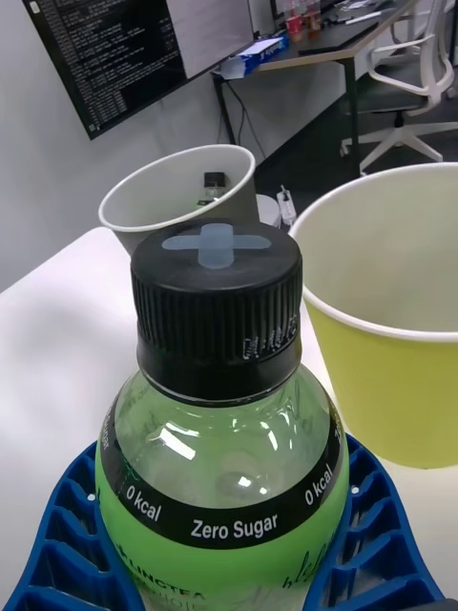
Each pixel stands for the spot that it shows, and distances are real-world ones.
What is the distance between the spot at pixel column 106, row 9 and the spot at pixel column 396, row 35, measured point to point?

1.81m.

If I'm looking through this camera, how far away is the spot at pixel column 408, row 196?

0.35m.

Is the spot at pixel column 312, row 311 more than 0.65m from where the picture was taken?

Nope.

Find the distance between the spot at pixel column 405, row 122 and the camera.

2.26m.

